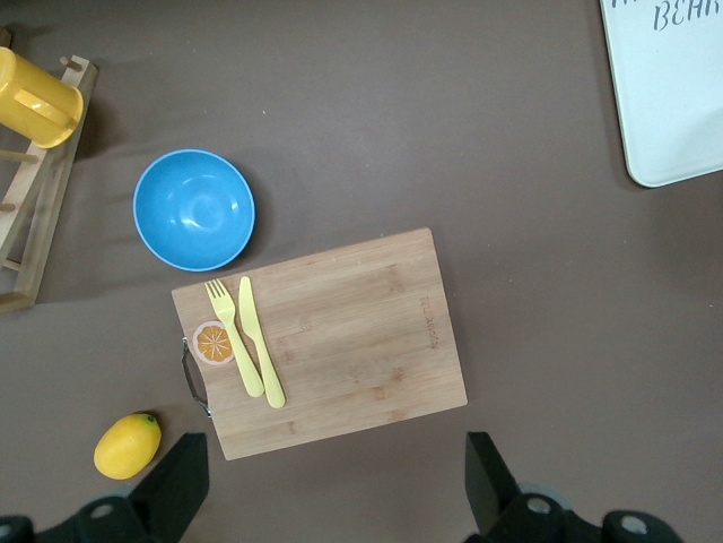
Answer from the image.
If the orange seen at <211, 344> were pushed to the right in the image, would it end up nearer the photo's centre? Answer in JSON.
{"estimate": "yes"}
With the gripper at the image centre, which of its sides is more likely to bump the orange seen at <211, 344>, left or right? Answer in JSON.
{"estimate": "left"}
